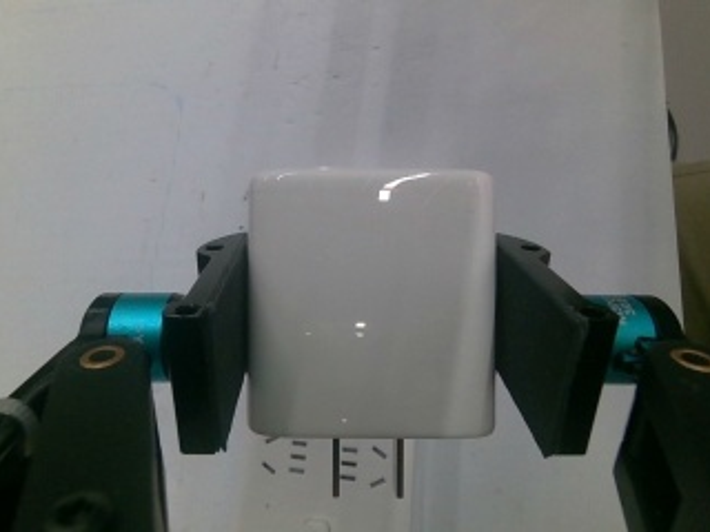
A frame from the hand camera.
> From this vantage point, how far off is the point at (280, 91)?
The camera sees the point at (280, 91) at a depth of 32.0 centimetres.
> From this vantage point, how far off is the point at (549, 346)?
The camera sees the point at (549, 346) at a depth of 8.1 centimetres.
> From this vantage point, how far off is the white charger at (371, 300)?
The camera sees the white charger at (371, 300) at a depth of 9.3 centimetres.
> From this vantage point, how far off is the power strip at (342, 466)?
The camera sees the power strip at (342, 466) at a depth of 22.8 centimetres.
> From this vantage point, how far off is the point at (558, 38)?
The camera sees the point at (558, 38) at a depth of 30.5 centimetres.
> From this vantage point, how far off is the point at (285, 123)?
The camera sees the point at (285, 123) at a depth of 31.4 centimetres.
